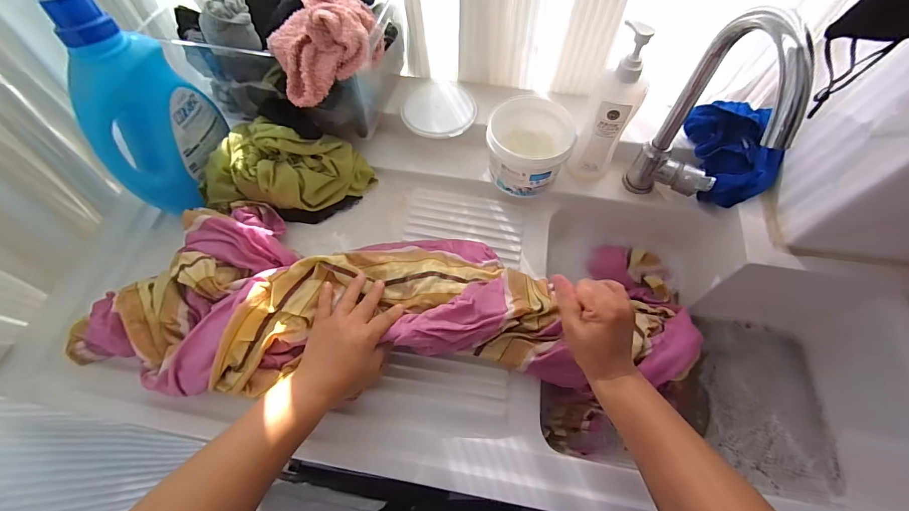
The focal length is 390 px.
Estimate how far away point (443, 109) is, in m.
0.668
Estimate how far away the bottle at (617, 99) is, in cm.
56.4
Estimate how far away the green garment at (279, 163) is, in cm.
61.1
